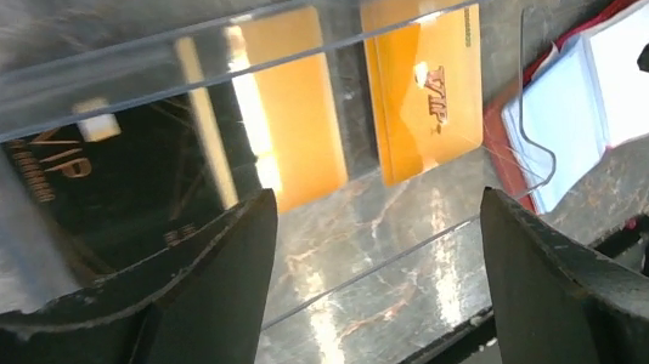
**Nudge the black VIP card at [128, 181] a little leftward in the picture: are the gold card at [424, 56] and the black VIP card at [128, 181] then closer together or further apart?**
further apart

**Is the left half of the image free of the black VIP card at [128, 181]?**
no

